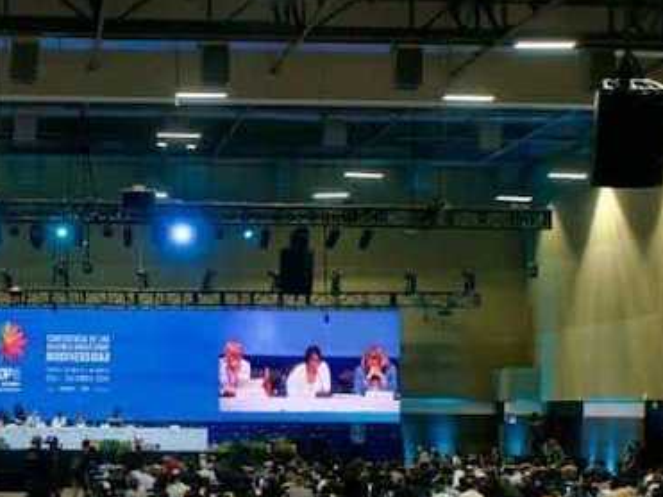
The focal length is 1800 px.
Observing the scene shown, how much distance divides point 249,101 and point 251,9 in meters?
4.89

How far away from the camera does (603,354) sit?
3693cm

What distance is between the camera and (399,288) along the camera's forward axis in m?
44.4

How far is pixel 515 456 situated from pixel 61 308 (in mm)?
10964

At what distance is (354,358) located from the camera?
1625 inches

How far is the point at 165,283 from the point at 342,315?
474 centimetres

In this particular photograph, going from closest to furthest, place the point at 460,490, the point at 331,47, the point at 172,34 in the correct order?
the point at 172,34
the point at 460,490
the point at 331,47

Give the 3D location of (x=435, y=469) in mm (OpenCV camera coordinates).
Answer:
(1745, 3748, 30837)

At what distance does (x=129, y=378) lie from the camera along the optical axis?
133ft

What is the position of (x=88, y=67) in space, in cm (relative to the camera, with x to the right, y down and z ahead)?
(-396, -297, 2928)

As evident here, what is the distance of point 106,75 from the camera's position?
1161 inches

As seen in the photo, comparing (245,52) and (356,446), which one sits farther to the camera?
(356,446)

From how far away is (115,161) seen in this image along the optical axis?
140 feet

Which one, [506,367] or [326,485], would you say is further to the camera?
[506,367]

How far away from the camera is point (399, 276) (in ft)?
146

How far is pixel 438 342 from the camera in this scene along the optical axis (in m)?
44.5

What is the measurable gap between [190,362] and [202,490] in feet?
54.6

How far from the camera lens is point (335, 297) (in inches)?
1624

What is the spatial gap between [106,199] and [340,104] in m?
12.8

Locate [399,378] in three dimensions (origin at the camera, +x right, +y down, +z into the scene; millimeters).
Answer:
(1533, 2966, 41542)

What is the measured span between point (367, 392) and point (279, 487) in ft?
56.2

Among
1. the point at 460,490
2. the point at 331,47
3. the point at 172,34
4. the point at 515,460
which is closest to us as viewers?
the point at 172,34
